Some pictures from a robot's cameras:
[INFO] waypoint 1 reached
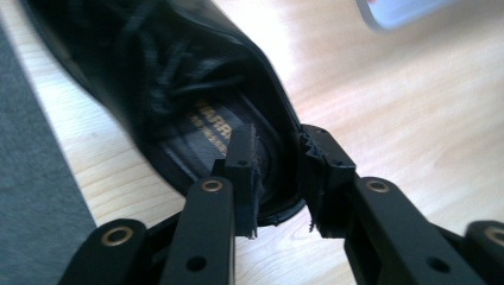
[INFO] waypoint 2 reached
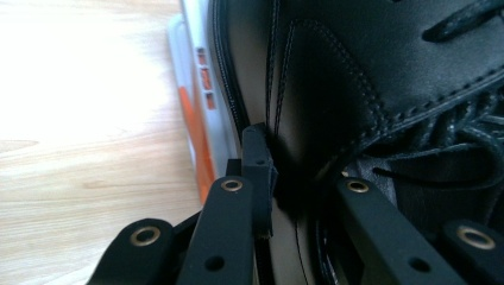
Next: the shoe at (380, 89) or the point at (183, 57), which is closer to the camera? The shoe at (380, 89).
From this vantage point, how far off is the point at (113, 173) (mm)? 294 mm.
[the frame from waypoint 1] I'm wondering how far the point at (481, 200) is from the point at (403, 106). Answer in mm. 154 mm.
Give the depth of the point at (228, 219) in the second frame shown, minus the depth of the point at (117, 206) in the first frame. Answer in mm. -145 mm.
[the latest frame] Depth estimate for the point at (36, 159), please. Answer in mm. 272 mm.
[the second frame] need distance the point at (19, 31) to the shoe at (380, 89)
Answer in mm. 346 mm.
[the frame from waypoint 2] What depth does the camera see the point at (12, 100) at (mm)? 262 mm.
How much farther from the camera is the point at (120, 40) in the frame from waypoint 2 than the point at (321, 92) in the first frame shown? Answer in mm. 43 mm.
